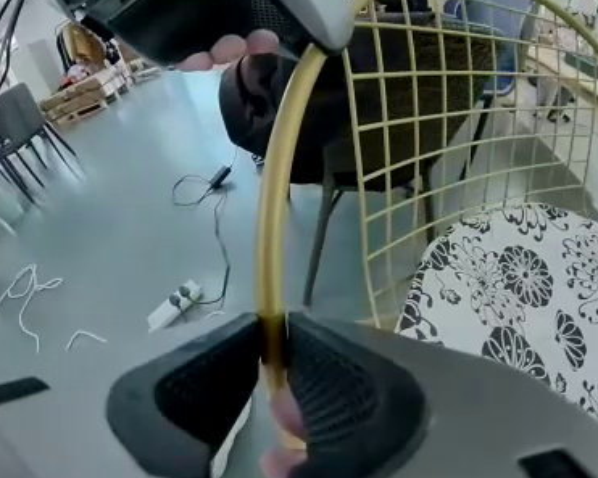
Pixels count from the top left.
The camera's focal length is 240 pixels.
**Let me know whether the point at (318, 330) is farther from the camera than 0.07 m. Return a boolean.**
true

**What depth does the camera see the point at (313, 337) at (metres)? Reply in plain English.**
The range from the camera to the point at (313, 337) is 0.093 m.

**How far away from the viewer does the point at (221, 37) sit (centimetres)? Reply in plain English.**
From the viewpoint of this photo, the point at (221, 37) is 9.5 cm away.

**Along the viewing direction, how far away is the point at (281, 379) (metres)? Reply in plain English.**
The point at (281, 379) has a depth from the camera of 0.117 m.

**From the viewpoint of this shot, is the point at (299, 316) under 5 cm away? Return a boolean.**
false

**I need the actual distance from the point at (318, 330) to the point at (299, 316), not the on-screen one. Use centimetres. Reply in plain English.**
The Euclidean distance from the point at (318, 330) to the point at (299, 316) measures 1.6 cm.

